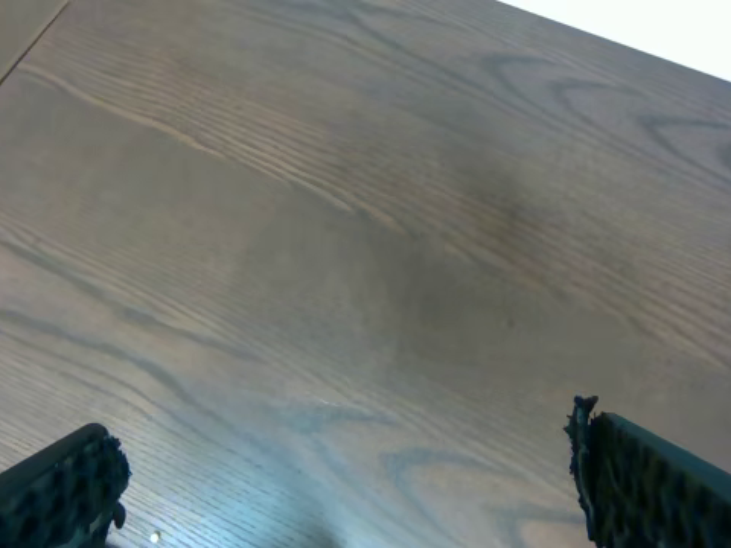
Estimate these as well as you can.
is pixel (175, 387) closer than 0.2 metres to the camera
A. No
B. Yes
A
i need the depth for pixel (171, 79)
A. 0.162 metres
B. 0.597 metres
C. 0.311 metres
B
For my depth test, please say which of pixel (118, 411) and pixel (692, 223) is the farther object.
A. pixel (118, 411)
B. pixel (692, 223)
B
